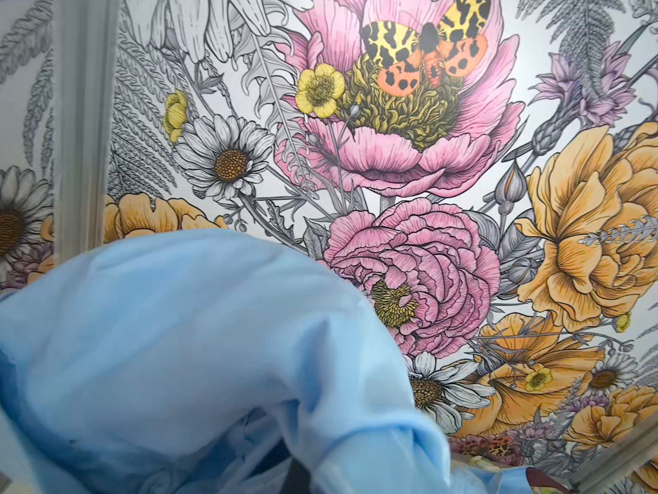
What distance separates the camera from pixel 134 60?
0.343 m

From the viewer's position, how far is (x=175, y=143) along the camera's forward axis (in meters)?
0.387

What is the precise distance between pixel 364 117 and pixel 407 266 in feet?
0.766

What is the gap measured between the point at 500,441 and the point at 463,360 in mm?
291

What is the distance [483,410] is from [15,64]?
88.7 cm

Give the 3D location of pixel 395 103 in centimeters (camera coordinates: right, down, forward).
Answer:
(8.8, -17.7, 37.5)

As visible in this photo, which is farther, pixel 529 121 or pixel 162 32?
pixel 529 121

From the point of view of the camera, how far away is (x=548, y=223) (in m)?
0.455

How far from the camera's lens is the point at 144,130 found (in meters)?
0.378

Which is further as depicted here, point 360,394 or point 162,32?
point 162,32

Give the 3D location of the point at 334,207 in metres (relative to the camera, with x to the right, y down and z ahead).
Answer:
(0.008, -0.056, 0.435)

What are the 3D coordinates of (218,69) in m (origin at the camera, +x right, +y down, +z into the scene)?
(-0.134, -0.202, 0.351)

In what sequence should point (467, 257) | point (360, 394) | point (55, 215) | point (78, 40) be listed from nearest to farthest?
point (360, 394) < point (78, 40) < point (55, 215) < point (467, 257)

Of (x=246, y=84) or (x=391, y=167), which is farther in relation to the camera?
(x=391, y=167)

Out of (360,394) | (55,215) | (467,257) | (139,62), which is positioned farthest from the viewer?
(467,257)

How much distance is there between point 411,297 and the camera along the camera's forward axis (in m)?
0.512

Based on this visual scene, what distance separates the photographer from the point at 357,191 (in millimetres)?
425

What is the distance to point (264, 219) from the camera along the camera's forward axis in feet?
1.445

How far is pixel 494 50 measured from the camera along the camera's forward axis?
0.352 meters

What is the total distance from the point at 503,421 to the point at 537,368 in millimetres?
156

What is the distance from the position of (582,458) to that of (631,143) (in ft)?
2.476

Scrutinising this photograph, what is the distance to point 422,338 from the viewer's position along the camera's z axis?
21.74 inches

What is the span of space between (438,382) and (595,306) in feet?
1.048
